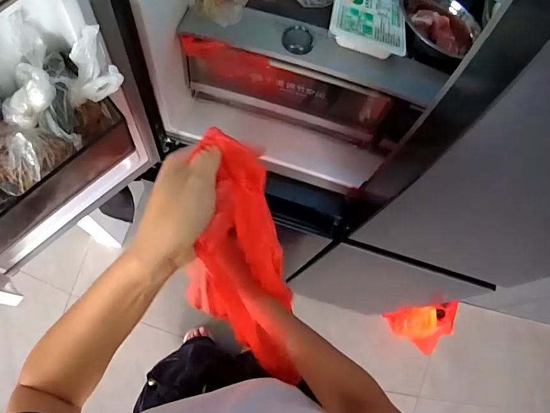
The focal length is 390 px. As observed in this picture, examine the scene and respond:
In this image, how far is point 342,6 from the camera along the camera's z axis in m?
0.512

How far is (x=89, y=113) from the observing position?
0.361m

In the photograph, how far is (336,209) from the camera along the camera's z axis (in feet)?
2.540

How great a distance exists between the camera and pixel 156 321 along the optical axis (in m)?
1.287

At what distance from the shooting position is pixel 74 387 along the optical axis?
0.309 meters

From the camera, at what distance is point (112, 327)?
30.5 cm

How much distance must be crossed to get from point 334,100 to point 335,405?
451 millimetres

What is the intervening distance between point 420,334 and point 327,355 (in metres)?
1.016

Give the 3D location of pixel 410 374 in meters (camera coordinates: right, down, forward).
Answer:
(0.565, 0.661, 1.406)

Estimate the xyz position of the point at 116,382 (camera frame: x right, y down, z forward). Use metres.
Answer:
(-0.565, 0.674, 1.290)

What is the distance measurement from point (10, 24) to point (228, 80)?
38.2 centimetres

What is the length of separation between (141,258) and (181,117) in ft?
1.499

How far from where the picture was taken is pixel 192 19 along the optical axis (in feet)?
1.669

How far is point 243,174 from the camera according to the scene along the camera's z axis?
12.83 inches

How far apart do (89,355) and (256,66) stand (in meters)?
0.460

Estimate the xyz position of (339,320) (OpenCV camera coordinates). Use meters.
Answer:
(0.268, 0.446, 1.503)

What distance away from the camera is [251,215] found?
360 millimetres
